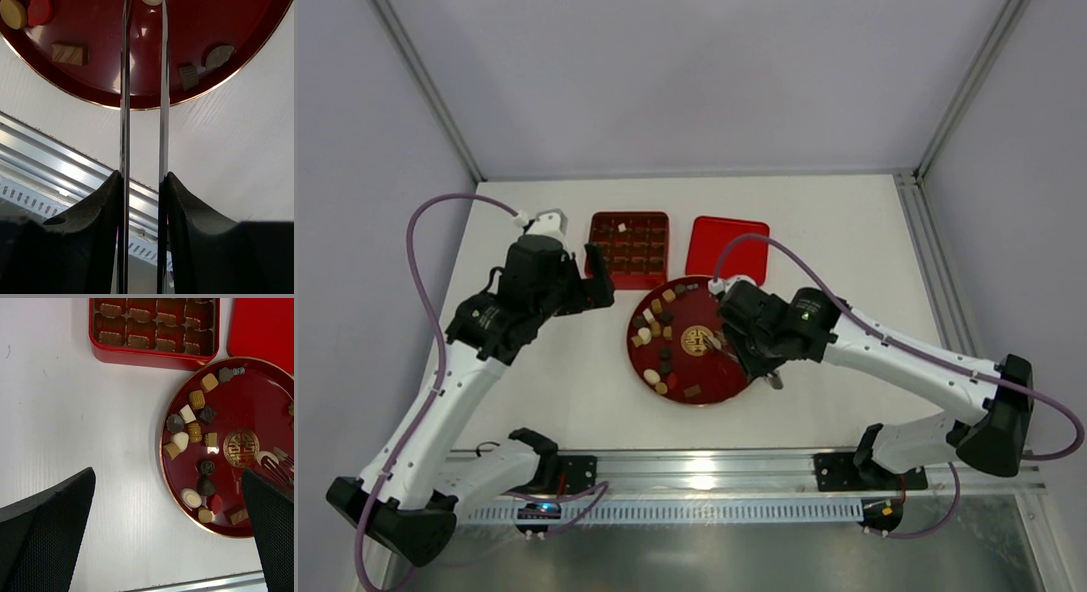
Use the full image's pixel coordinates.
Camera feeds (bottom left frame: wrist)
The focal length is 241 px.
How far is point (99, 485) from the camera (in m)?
0.366
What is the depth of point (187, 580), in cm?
40.2
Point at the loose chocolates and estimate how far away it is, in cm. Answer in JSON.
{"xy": [197, 399], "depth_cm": 37.7}
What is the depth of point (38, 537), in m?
0.086
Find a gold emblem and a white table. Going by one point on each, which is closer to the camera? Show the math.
Gold emblem: at (241, 447), depth ≈ 42.2 cm
White table: at (68, 408), depth ≈ 35.6 cm
Comparison: 35.6 < 42.2
Closer: white table
